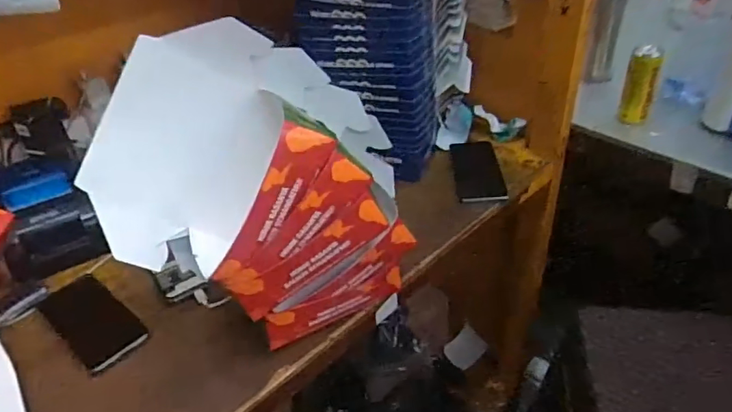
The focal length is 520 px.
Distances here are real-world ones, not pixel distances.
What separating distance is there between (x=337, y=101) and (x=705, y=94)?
2.387ft

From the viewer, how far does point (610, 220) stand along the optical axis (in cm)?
108.2

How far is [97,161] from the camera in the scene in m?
0.531

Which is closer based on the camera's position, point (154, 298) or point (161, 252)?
point (161, 252)

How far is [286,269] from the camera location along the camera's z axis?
1.719 feet

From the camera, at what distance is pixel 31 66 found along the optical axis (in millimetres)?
939

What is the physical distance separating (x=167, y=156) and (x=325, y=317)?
0.824 ft

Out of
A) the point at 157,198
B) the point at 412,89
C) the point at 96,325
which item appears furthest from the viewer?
the point at 412,89

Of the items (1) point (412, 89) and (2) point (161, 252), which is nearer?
(2) point (161, 252)

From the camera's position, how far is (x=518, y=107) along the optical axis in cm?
89.1

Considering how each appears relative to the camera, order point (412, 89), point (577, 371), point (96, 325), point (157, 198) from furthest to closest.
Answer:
point (577, 371)
point (412, 89)
point (96, 325)
point (157, 198)

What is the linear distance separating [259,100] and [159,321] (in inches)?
11.63

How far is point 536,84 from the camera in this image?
2.754 ft

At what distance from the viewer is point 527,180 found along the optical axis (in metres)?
0.851

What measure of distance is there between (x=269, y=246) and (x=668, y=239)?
74.3 centimetres

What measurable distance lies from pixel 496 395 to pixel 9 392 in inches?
39.33

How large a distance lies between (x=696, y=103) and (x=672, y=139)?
0.427 feet

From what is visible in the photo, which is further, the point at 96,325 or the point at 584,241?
the point at 584,241

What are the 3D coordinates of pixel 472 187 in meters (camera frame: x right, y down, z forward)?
(0.172, -0.029, 0.842)

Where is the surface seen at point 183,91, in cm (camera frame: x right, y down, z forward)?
(-18.9, -11.9, 54.0)

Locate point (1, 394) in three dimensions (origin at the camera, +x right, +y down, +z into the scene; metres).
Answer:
(-0.383, 0.198, 0.547)

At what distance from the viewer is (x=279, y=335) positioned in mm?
579

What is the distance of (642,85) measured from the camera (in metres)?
0.916
